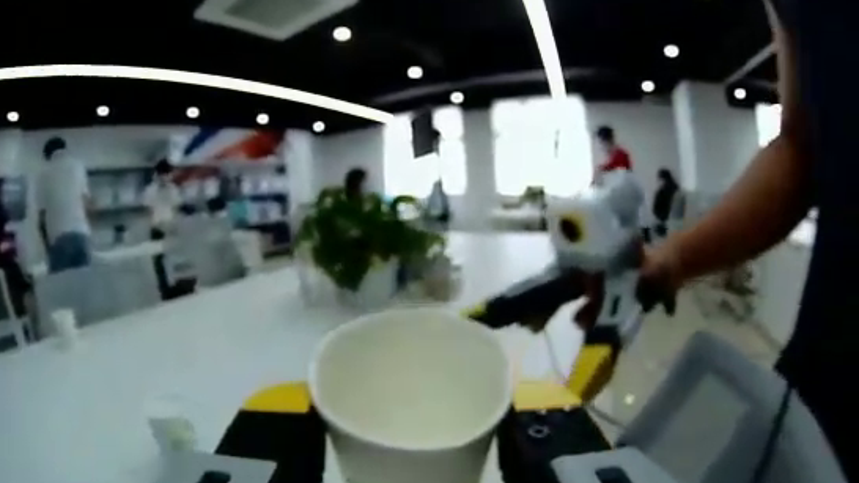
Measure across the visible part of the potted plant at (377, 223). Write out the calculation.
Real span ~ 27.6 cm
Endpoints: (326, 273), (405, 197)
Span in pixels = sqrt((405 - 326)**2 + (273 - 197)**2) = 110 px
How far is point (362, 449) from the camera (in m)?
0.076
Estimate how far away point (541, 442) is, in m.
0.064
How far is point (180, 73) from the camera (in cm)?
263.3
